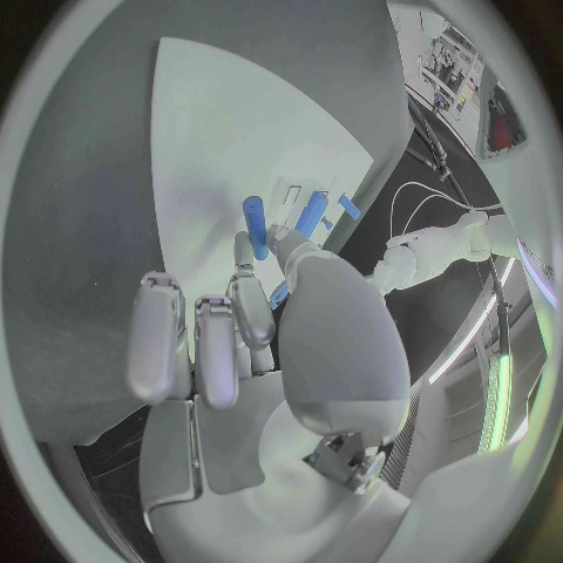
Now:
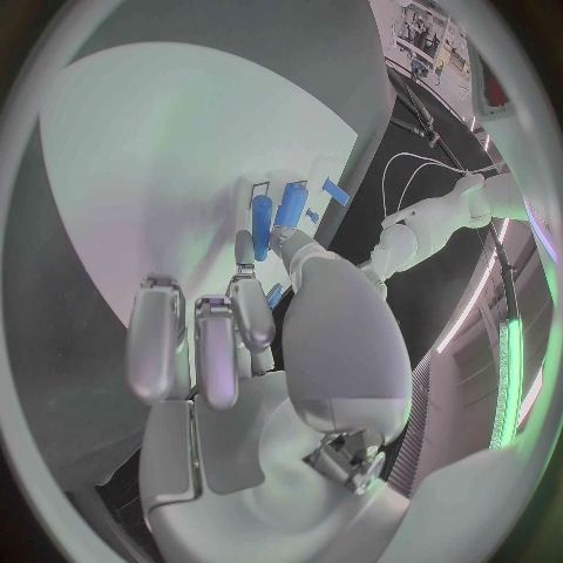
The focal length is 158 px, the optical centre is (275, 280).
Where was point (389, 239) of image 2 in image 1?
[392, 258]
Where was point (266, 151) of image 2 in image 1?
[302, 163]
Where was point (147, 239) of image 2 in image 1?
[210, 204]
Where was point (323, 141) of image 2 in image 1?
[343, 162]
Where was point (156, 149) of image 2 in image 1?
[236, 140]
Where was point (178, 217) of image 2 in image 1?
[236, 195]
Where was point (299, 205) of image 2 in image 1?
[320, 211]
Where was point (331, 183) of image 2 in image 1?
[346, 198]
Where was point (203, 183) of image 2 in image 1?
[258, 175]
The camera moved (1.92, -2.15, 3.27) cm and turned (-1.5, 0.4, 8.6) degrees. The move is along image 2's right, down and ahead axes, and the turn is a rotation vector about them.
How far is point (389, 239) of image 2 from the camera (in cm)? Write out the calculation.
Match in image 1: (392, 258)
Lens distortion: too large to triangulate
Estimated depth ≈ 30.9 cm
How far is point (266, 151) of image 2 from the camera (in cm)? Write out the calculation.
Match in image 1: (302, 163)
Lens distortion: too large to triangulate
Estimated depth ≈ 11.0 cm
